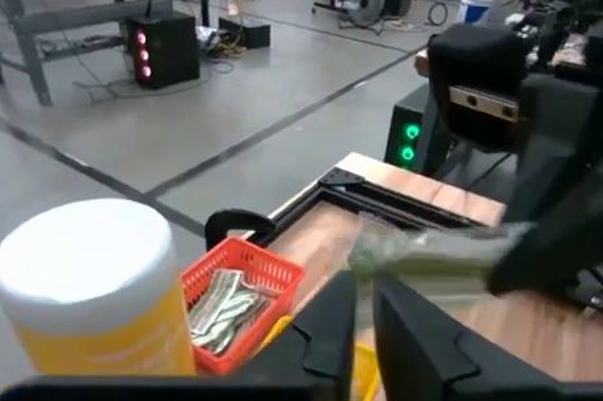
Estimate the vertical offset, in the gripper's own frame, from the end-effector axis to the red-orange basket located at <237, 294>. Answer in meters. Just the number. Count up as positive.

-0.183

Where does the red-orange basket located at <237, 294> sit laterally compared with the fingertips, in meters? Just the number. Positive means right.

-0.112

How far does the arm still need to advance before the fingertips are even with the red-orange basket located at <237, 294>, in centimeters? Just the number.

33.0

